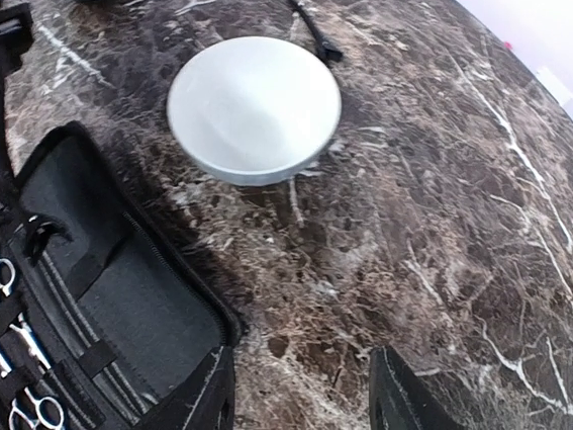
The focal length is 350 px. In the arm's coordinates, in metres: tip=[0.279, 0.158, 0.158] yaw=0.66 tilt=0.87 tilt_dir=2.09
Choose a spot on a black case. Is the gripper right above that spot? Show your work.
Black case: at (135, 336)
Going straight down, the gripper lands at: (269, 344)
Offset right in the picture: about -0.094 m
Offset up in the picture: about 0.000 m
Picture right, in the arm's axes = (cos(yaw), sin(yaw)) = (cos(0.66), sin(0.66)) = (0.790, 0.613)
Picture up, in the arm's axes = (-sin(yaw), cos(yaw)) = (-0.613, 0.790)
Move = offset right * picture right + offset up * picture up = -0.094 * (0.790, 0.613) + 0.000 * (-0.613, 0.790) = (-0.074, -0.058) m
Target = tip + move = (0.279, 0.158) + (-0.074, -0.058) = (0.205, 0.100) m
Length of the move = sqrt((-0.074)^2 + (-0.058)^2) = 0.094 m
Lined up (within 0.02 m)? 0.094 >= 0.02, so no
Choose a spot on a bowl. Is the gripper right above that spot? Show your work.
Bowl: at (255, 103)
Going straight down, the gripper lands at: (269, 344)
Offset right in the picture: about -0.018 m
Offset up in the picture: about 0.185 m
Picture right, in the arm's axes = (cos(yaw), sin(yaw)) = (cos(0.66), sin(0.66)) = (0.790, 0.613)
Picture up, in the arm's axes = (-sin(yaw), cos(yaw)) = (-0.613, 0.790)
Move = offset right * picture right + offset up * picture up = -0.018 * (0.790, 0.613) + 0.185 * (-0.613, 0.790) = (-0.128, 0.135) m
Target = tip + move = (0.279, 0.158) + (-0.128, 0.135) = (0.151, 0.293) m
Length of the move = sqrt((-0.128)^2 + 0.135^2) = 0.186 m
Lined up (within 0.02 m)? 0.186 >= 0.02, so no
